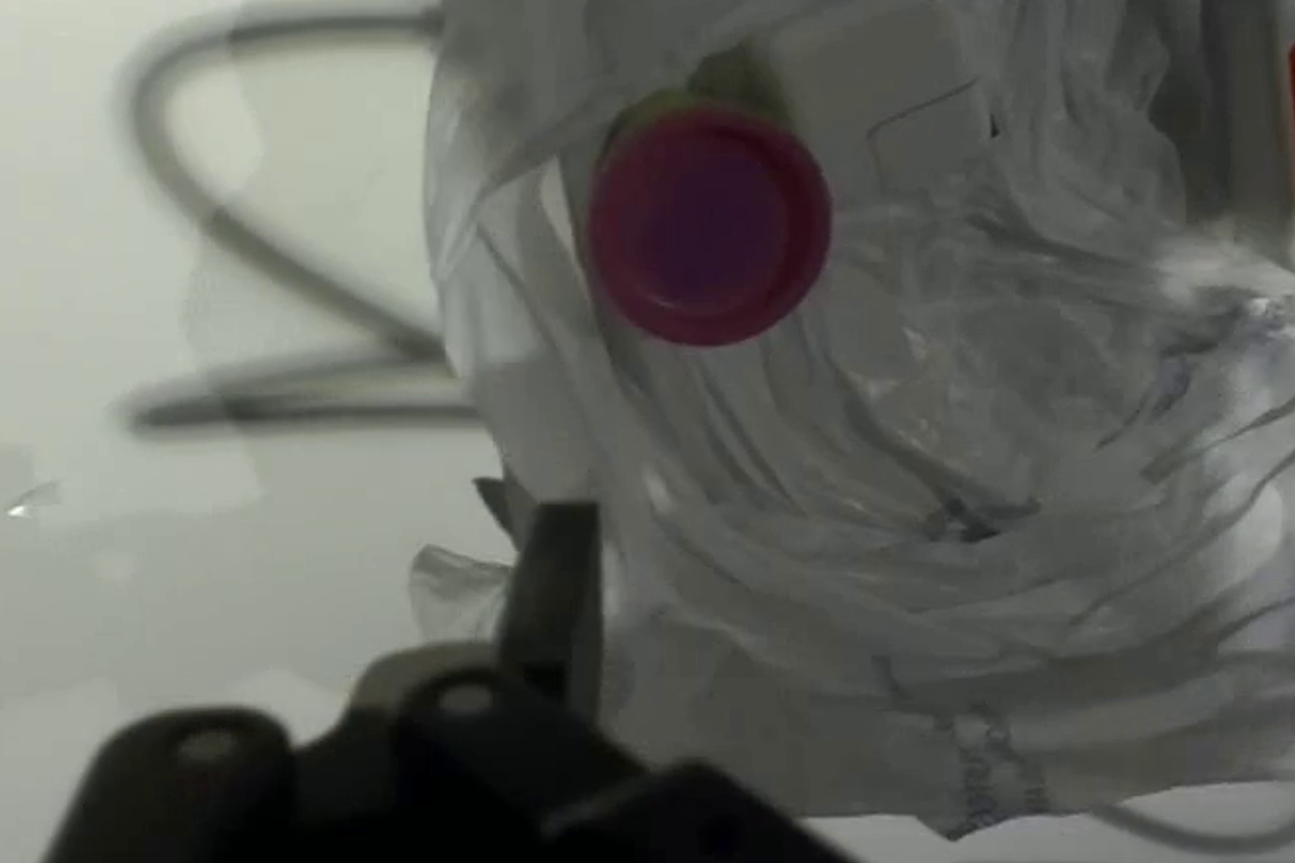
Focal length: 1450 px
Prompt: Who's farther from the camera here, the pink-lidded container or the bag?
Response: the bag

Prompt: What's the grasp width for the pink-lidded container (m)? A rough figure will do.
Response: 0.05 meters

Prompt: Next, the distance between the bag located at column 1069, row 625 and the pink-lidded container located at column 708, row 225. (Unit: m) A rough figure will do.
Response: 0.15 meters

